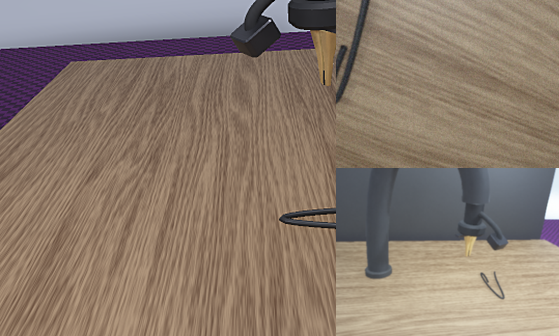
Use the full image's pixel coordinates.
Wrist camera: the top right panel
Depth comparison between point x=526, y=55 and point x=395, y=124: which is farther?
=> point x=395, y=124
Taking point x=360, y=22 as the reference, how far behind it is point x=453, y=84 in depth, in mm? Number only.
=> 36
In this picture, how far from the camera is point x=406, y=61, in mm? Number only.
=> 205
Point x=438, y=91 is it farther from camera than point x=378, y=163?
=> No.
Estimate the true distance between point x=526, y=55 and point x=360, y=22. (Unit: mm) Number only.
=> 137
